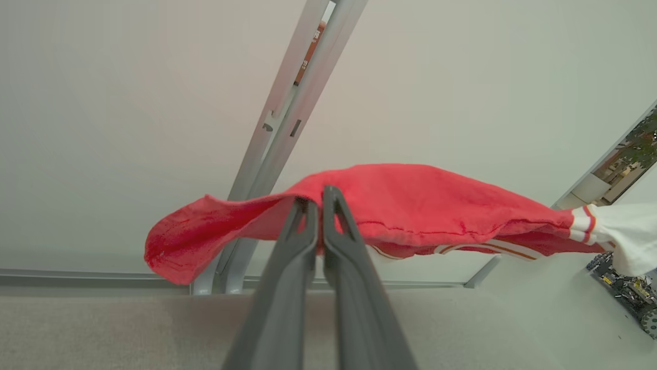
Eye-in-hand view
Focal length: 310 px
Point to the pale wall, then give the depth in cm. (67,119), 38.1 cm
